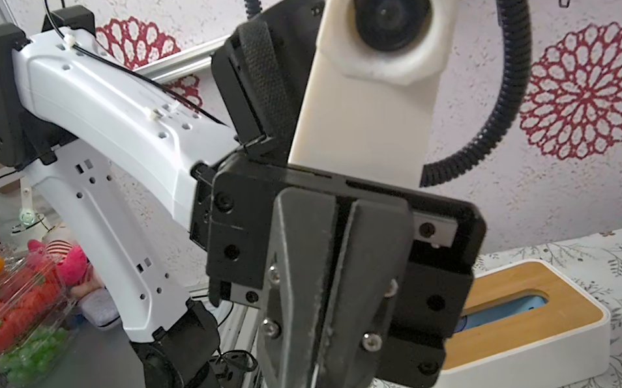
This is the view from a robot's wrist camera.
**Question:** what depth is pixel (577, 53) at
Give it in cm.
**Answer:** 63.7

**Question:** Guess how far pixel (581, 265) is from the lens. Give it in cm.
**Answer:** 59.7

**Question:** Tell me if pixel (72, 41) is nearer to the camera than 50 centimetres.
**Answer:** Yes.

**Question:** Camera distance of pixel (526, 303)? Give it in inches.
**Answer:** 18.8

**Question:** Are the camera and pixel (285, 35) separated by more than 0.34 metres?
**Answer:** No.

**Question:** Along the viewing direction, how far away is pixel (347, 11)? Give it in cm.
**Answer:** 13.9

